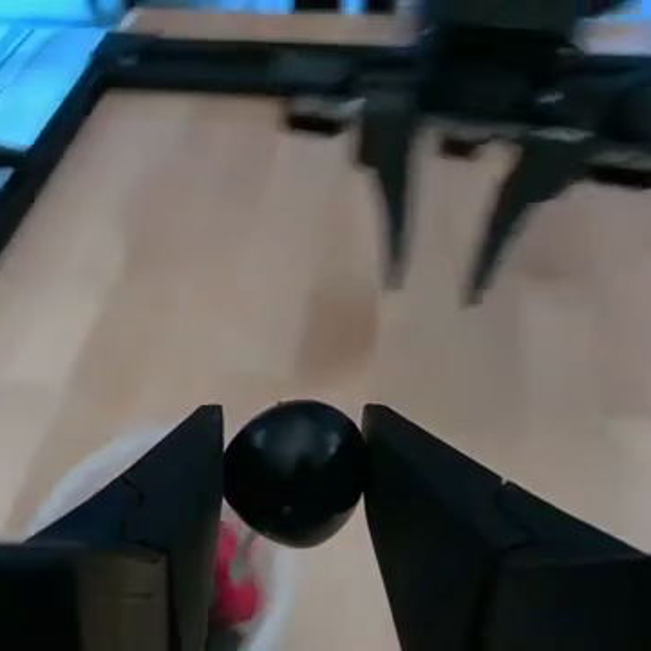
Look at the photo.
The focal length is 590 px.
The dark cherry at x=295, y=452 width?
about 0.025 m

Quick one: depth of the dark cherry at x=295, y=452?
about 0.095 m

